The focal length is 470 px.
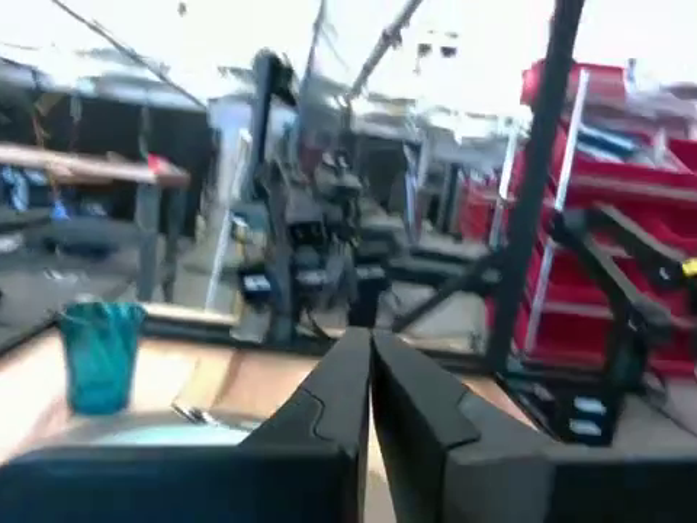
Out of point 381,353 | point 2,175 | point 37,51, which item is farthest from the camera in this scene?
point 37,51

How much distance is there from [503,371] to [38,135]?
166.28 inches

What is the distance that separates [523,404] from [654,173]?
2011mm

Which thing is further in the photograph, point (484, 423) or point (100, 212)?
point (100, 212)

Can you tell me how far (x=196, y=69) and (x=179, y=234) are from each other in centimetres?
137.7

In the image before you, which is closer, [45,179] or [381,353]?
[381,353]

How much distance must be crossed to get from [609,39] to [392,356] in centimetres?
320.4

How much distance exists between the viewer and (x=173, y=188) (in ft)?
11.650

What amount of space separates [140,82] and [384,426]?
4349 millimetres

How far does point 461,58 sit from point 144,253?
9.158 feet

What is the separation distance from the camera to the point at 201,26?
3.769m

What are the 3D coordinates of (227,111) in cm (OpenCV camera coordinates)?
(-101.8, -125.7, 389.4)

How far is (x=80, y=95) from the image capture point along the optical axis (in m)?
3.743

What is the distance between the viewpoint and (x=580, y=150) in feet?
7.649

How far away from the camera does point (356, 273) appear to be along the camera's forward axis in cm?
57.2

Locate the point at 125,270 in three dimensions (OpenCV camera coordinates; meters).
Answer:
(-1.743, 0.074, 3.582)

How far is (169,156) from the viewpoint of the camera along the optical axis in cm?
390.2

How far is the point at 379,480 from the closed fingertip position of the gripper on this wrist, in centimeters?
42.9

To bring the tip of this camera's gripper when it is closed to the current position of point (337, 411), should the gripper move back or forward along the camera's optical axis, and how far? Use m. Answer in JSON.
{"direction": "back", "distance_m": 0.044}

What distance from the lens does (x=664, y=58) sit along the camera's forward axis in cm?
267.1

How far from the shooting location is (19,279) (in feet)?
10.372

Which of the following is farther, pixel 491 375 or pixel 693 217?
pixel 693 217

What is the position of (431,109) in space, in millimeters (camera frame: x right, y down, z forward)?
(656, -1202, 3766)

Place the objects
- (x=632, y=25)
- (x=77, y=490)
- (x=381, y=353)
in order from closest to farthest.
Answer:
(x=77, y=490), (x=381, y=353), (x=632, y=25)

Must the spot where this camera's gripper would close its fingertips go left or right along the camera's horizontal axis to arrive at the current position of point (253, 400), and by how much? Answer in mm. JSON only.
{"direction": "left", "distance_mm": 137}

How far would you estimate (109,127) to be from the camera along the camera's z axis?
3813 mm

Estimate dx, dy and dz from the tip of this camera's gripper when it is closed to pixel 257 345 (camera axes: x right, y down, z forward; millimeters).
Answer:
(-170, 131, 732)
